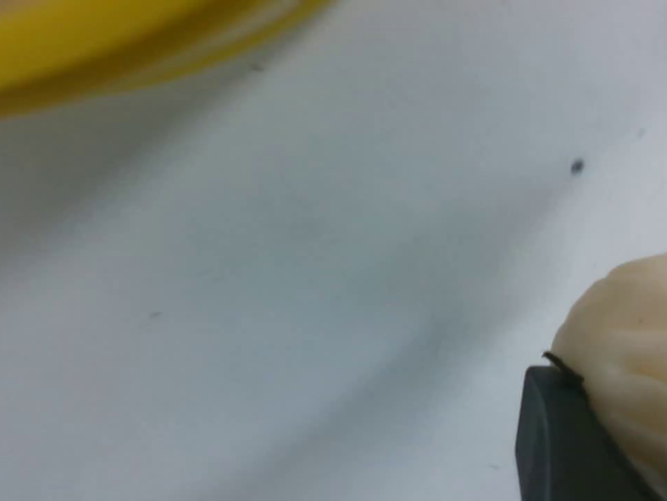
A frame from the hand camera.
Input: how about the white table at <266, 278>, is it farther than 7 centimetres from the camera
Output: Yep.
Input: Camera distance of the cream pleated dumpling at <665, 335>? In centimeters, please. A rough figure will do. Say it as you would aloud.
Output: Ten centimetres.
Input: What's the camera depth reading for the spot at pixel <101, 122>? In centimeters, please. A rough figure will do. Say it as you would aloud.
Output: Thirteen centimetres.
